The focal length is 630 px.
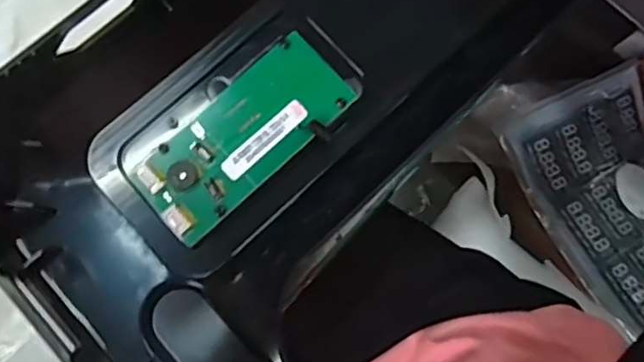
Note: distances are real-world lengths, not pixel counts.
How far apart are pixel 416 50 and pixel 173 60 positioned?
0.12m

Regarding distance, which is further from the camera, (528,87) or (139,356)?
(528,87)

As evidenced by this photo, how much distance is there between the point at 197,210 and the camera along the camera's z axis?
29.2 cm

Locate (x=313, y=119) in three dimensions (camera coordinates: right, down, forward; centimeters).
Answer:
(-0.5, -3.1, 30.7)

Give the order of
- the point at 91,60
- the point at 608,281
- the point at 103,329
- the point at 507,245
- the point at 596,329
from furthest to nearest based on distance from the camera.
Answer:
1. the point at 608,281
2. the point at 507,245
3. the point at 596,329
4. the point at 91,60
5. the point at 103,329

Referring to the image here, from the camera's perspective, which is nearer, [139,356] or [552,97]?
[139,356]

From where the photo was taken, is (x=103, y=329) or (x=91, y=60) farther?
(x=91, y=60)

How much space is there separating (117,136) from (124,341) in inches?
3.82

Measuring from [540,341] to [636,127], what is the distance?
632mm

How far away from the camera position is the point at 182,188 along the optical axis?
29.1 centimetres

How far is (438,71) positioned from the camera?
0.33 metres

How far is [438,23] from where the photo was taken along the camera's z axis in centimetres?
33.4

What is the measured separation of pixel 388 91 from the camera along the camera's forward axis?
1.061 feet

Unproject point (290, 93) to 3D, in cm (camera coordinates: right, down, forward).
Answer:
(-1.7, -4.4, 31.2)

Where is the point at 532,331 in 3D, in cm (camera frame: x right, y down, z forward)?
(13.7, 9.8, 45.1)

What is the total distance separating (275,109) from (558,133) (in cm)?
70.6

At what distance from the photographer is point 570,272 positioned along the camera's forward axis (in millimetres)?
885

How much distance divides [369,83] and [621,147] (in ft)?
2.45

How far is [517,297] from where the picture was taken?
1.717ft

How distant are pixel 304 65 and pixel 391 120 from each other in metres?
0.05

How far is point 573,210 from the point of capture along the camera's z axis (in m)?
0.92

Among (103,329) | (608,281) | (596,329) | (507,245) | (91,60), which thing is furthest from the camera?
(608,281)

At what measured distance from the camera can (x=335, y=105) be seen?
0.31m
